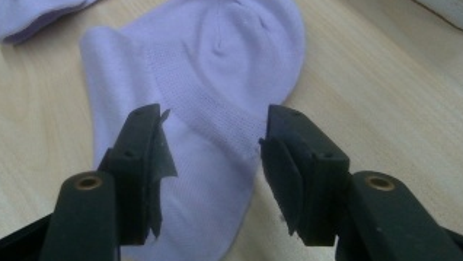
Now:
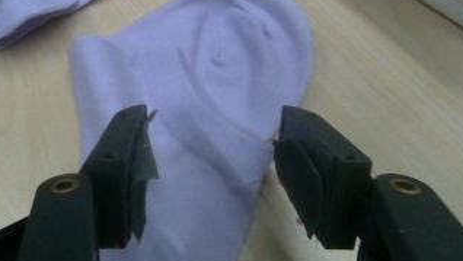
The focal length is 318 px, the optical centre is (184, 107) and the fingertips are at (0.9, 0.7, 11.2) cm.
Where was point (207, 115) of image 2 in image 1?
[210, 98]
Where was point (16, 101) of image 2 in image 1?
[30, 91]
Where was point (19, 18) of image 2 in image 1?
[34, 14]
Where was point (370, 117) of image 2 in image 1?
[360, 99]
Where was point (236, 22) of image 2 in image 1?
[235, 15]
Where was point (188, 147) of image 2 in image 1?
[193, 128]
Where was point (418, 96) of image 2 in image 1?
[404, 80]
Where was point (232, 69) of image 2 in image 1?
[232, 58]
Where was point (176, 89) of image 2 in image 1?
[181, 76]
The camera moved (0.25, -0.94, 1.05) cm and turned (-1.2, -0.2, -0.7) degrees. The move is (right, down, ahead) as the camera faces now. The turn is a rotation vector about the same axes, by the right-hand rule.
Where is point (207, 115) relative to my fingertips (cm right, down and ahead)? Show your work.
Match in image 1: (210, 98)
Lens distortion: small
Corrected for the turn = (210, 98) rotated by (1.2, 0.2, 0.7) degrees = (211, 92)
Disparity in y = 92 - 115 = -23 px
Pixels from centre = 92 - 107 = -15 px
Depth = (focal length * move down - pixels from centre * move ahead) / disparity = (318 * (-0.94) - (-15) * 1.05) / (-23) = (-298.92 - (-15.75)) / (-23) = -283.17 / (-23) = 12.3 cm
Right of the camera = (x - centre x) * depth / focal length = (207 - 184) * 12.3 / 318 = 0.9 cm
Down from the camera = (y - centre y) * depth / focal length = (115 - 107) * 12.3 / 318 = 0.3 cm
From the fingertips = (right, down, depth) - fingertips = (0.9, 0.3, 12.3) - (0.9, 0.7, 11.2) = (0.0, -0.4, 1.1) cm
Between the fingers? maybe
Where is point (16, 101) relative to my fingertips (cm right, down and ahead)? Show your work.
Match in image 1: (30, 91)
Lens distortion: small
Corrected for the turn = (30, 91) rotated by (1.2, 0.2, 0.7) degrees = (31, 82)
Disparity in y = 82 - 101 = -19 px
Pixels from centre = 82 - 107 = -25 px
Depth = (focal length * move down - pixels from centre * move ahead) / disparity = (318 * (-0.94) - (-25) * 1.05) / (-19) = (-298.92 - (-26.25)) / (-19) = -272.67 / (-19) = 14.4 cm
Right of the camera = (x - centre x) * depth / focal length = (16 - 184) * 14.4 / 318 = -7.6 cm
Down from the camera = (y - centre y) * depth / focal length = (101 - 107) * 14.4 / 318 = -0.3 cm
From the fingertips = (right, down, depth) - fingertips = (-7.6, -0.3, 14.4) - (0.9, 0.7, 11.2) = (-8.5, -1.0, 3.2) cm
Between the fingers? no
